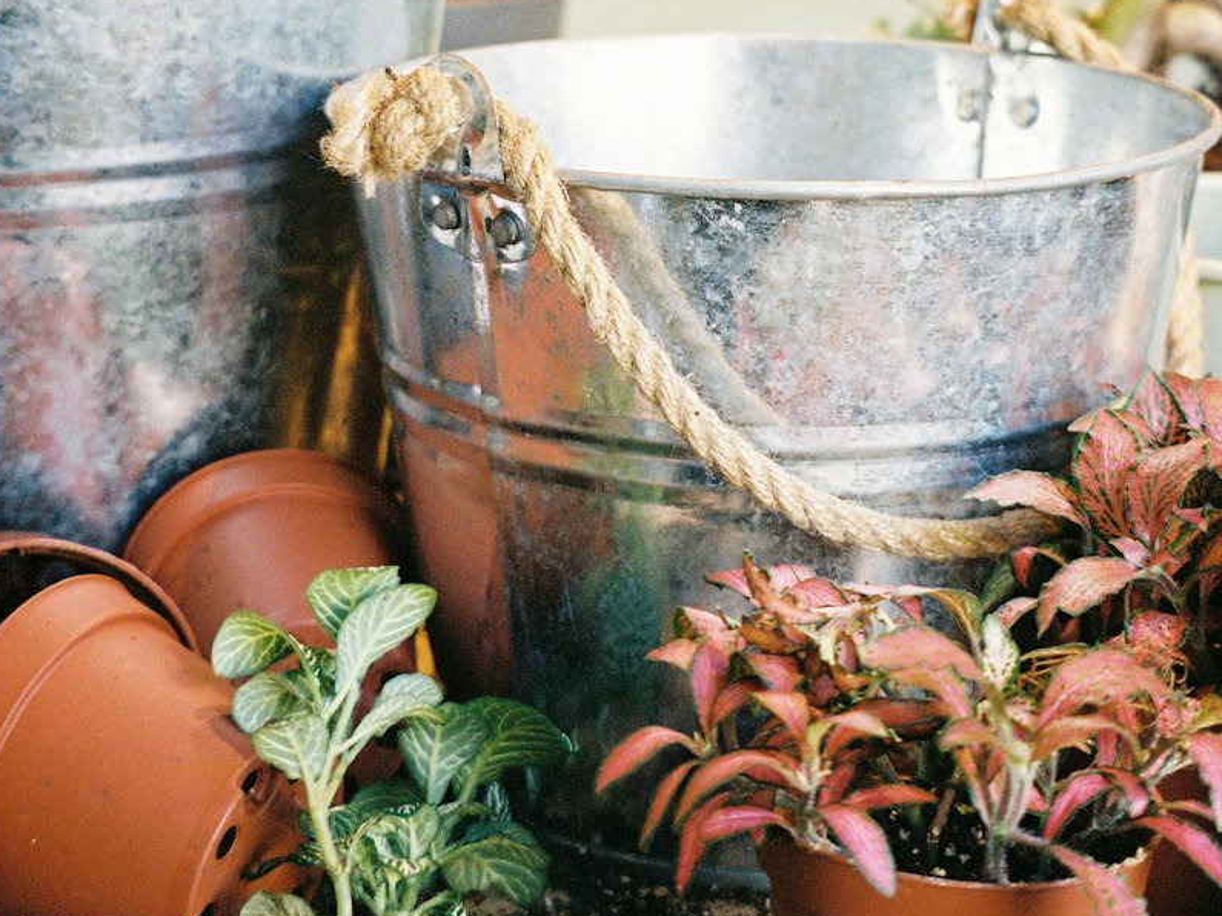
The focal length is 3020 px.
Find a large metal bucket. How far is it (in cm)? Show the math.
Pixel: (780, 312)
Endpoints: (417, 524), (1178, 92)
Apparent span = √((1178 - 417)² + (524 - 92)²) = 875 px
Physical span ≈ 26.2 cm
Distance from the camera = focal length × physical span / apparent span = 3020 × 26.2 / 875 = 90.4 cm
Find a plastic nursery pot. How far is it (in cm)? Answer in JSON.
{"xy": [105, 781], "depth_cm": 86.9}
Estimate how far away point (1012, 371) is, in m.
0.893
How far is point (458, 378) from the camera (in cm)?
91.6
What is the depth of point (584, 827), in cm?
92.9
